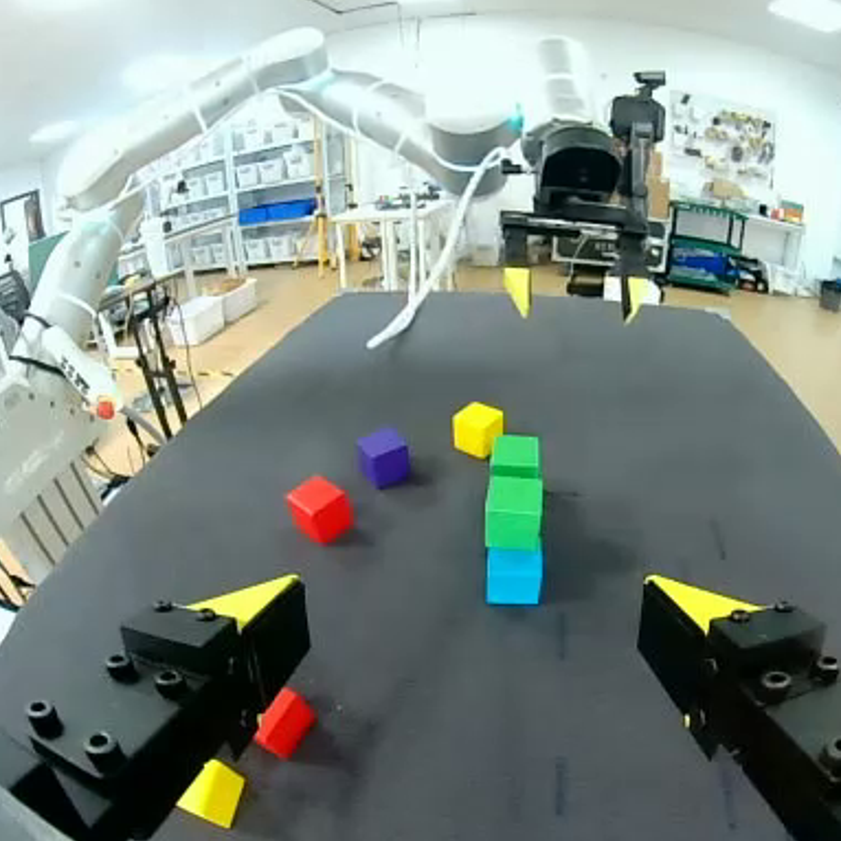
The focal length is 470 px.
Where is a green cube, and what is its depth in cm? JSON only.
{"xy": [512, 497], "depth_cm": 25.0}
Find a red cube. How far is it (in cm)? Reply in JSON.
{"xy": [317, 503], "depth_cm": 28.4}
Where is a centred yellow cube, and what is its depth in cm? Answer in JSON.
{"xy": [479, 424], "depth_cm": 36.9}
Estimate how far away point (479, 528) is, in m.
0.31
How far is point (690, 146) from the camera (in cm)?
354.8
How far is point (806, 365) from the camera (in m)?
2.40
